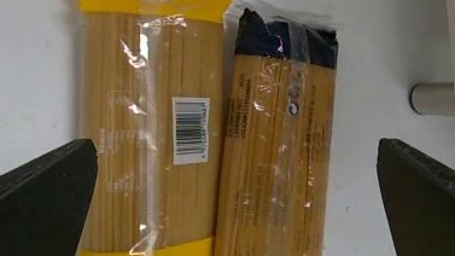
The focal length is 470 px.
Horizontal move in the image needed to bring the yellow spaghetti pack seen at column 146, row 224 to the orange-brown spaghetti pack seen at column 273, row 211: right.
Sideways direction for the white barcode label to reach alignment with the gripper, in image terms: right.
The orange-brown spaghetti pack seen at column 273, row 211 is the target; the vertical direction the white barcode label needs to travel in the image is down.
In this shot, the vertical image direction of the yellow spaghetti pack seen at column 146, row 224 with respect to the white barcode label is down.
